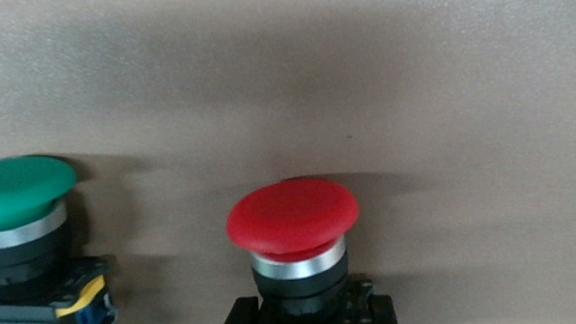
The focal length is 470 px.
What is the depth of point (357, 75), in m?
0.148
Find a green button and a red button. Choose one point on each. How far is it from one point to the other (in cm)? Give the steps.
Green button: at (3, 195), depth ≈ 13.8 cm
Red button: at (294, 219), depth ≈ 13.7 cm
Difference across the image ≈ 8.8 cm
Depth difference = 13.8 - 13.7 = 0.1 cm
Straight-line distance = √(difference across the image² + depth difference²) = √(8.8² + 0.1²) = 8.8 cm
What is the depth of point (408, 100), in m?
0.150
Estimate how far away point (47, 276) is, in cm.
15.1
